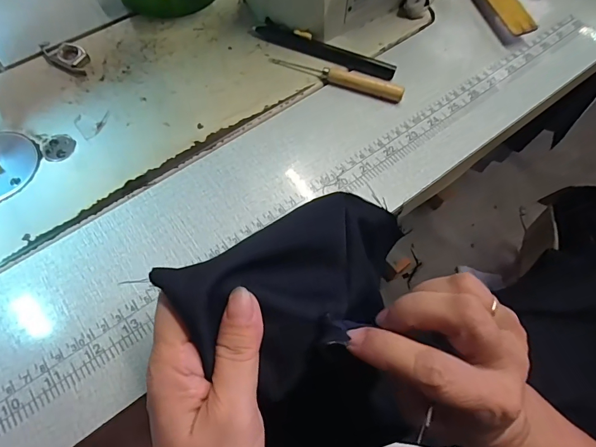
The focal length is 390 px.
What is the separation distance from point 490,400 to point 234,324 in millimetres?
117

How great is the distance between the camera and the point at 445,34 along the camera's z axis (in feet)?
1.25

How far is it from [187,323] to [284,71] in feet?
0.82

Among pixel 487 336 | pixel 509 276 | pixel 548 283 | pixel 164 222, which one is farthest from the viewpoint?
pixel 509 276

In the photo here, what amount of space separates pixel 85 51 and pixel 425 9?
1.058 feet

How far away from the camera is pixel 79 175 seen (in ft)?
0.96

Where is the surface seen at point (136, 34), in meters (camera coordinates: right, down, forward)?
(-0.150, -0.176, 0.360)

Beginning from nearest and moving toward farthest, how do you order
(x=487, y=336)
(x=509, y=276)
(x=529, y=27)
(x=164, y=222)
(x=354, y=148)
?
(x=487, y=336), (x=164, y=222), (x=354, y=148), (x=529, y=27), (x=509, y=276)

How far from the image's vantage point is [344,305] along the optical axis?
0.806 feet

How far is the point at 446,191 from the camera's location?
1.16m

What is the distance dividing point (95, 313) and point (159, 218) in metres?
0.08

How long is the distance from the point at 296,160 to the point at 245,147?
0.139ft

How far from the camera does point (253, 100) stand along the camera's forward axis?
1.087ft

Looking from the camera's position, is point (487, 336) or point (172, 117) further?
point (172, 117)

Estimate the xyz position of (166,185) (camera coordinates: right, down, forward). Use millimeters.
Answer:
(-100, -29, 294)

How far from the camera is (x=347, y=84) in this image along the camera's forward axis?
1.114 ft

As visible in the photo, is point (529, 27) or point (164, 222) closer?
point (164, 222)

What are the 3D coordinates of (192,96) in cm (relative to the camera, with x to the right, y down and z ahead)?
(-9.0, -10.8, 33.1)

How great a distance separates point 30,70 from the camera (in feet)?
1.10

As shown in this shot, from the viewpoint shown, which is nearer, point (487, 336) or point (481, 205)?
point (487, 336)

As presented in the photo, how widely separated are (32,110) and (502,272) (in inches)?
43.99

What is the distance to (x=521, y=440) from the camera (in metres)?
0.22

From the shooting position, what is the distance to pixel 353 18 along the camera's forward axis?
1.196ft
